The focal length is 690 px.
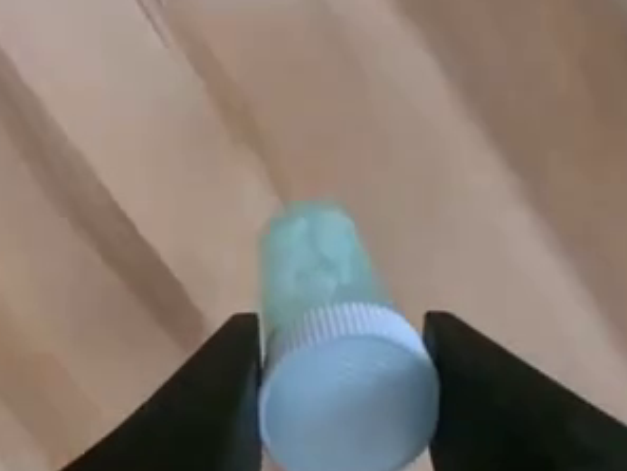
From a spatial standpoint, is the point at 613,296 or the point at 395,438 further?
the point at 613,296

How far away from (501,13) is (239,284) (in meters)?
0.096

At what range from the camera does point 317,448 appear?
90 mm

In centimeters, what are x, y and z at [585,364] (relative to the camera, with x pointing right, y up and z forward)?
(7.3, -3.5, 18.8)

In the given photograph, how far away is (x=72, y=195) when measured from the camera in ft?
0.611

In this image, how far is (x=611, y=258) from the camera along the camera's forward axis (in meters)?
0.180

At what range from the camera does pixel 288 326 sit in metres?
0.092

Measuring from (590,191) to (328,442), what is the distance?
0.116 metres

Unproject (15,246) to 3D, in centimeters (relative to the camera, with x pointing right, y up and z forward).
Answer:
(-8.5, -0.3, 19.1)

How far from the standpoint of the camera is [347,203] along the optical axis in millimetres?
182

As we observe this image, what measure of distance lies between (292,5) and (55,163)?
0.251ft

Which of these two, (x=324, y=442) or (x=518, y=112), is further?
(x=518, y=112)

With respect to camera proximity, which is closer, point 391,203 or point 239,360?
point 239,360

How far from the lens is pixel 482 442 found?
7.7 cm

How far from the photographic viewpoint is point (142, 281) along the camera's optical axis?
0.191 m

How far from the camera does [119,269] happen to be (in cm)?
19.1

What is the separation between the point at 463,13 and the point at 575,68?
3.0 cm

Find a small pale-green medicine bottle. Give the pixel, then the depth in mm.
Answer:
[315, 260], 117 mm
